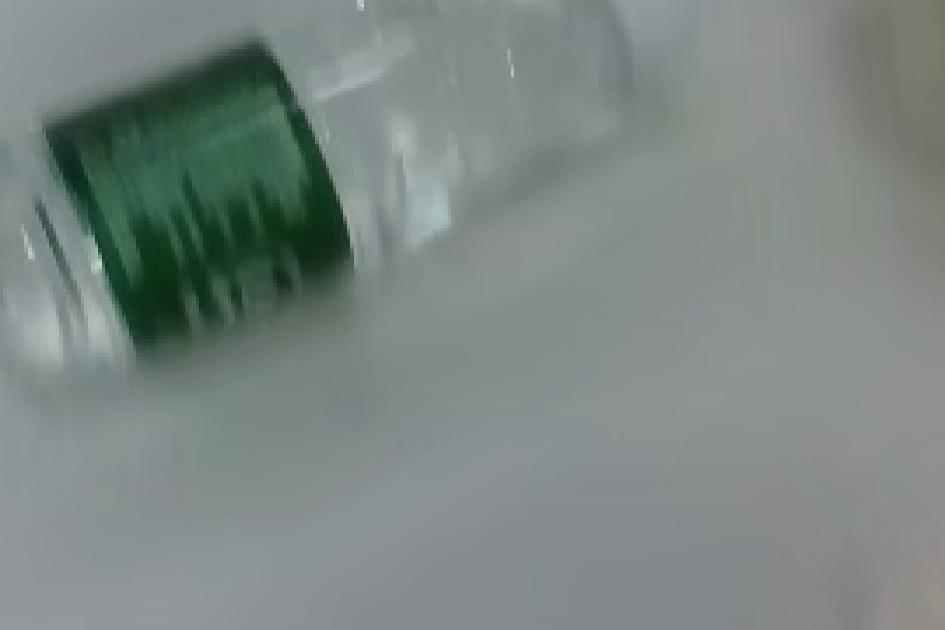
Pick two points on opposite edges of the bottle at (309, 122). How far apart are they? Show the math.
Actual size ≈ 5.9 cm
Edges: (269, 34), (376, 270)
Size in pixels = √((376 - 269)² + (270 - 34)²) = 259 px
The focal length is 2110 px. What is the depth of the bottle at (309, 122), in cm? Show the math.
Depth = focal length × actual size / size in pixels = 2110 × 5.9 / 259 = 48.1 cm
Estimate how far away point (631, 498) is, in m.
0.436
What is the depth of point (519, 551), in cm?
43.2
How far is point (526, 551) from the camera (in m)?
0.432
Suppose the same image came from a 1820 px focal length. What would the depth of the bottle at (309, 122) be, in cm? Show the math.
Depth = focal length × actual size / size in pixels = 1820 × 5.9 / 259 = 41.5 cm
